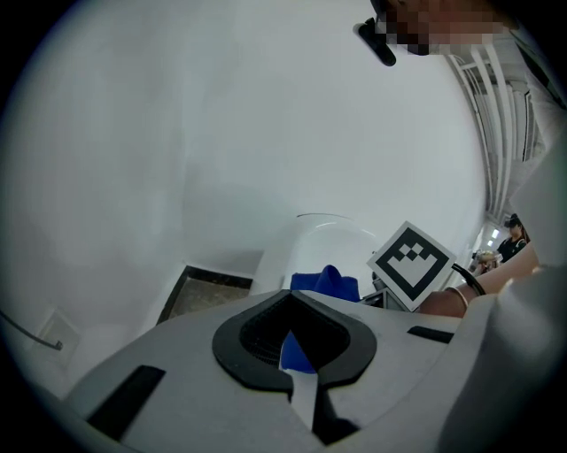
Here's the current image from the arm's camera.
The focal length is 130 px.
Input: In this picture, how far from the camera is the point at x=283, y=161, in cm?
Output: 49.4 centimetres
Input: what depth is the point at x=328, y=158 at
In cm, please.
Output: 51.3 centimetres
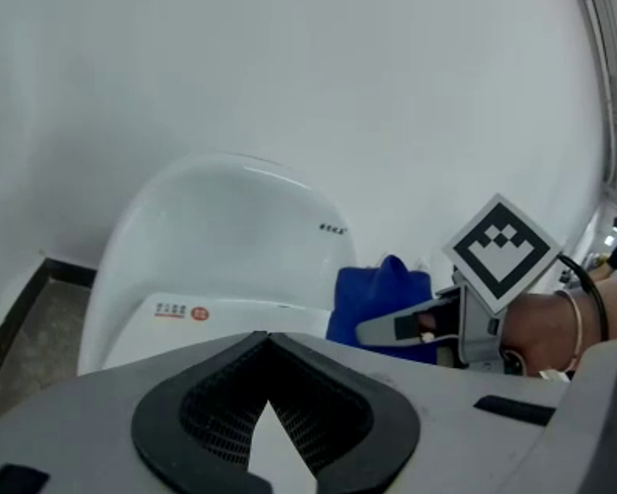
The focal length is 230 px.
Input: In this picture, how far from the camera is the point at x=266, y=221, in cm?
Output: 33.7 centimetres
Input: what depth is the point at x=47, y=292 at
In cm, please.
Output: 48.0 centimetres
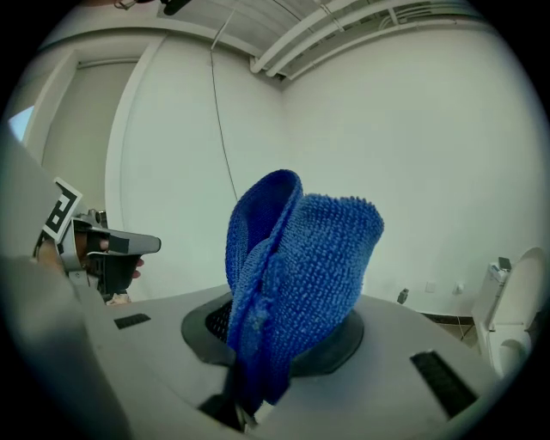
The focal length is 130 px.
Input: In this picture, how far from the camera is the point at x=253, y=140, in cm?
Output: 103.0 centimetres
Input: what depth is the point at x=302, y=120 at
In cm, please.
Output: 119.5 centimetres
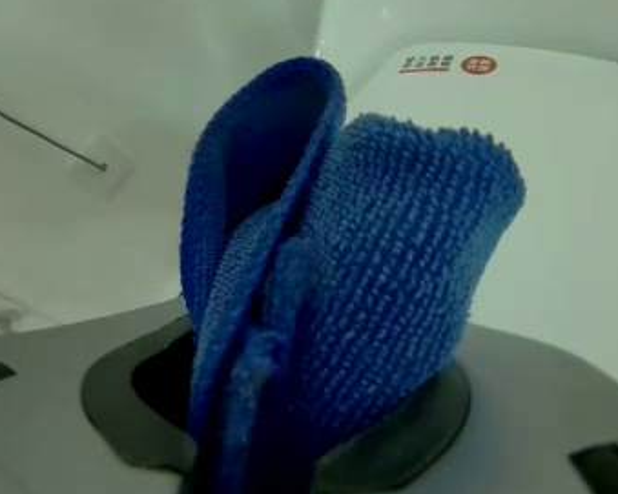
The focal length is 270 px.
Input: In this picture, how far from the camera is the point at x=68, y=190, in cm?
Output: 35.4 centimetres
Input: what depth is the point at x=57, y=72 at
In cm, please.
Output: 24.9 centimetres
